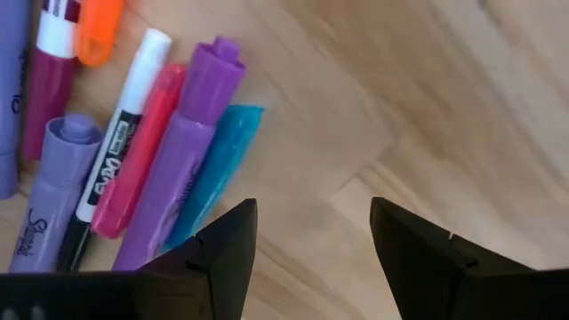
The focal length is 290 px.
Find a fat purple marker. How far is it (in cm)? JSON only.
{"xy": [216, 70], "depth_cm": 9.4}
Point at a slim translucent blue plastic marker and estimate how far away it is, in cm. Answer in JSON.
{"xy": [237, 124], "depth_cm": 10.7}
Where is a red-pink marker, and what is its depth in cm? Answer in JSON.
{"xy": [54, 63], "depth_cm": 10.1}
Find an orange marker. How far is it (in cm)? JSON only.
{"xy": [100, 17], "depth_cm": 9.6}
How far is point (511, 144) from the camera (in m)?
0.114
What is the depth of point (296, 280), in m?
0.150
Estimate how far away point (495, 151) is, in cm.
11.5
